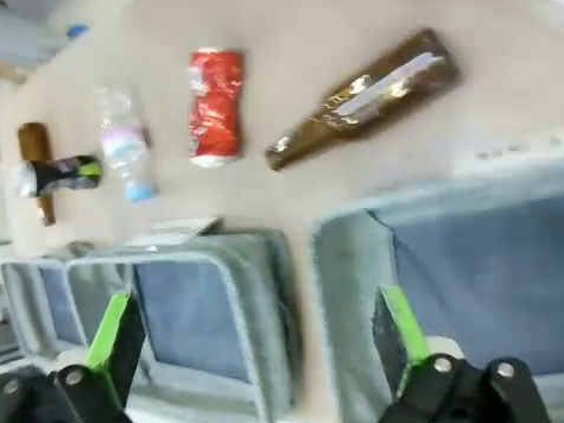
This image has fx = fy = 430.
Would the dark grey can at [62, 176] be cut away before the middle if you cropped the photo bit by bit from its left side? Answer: Yes.
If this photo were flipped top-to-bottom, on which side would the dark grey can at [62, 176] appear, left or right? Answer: Left.
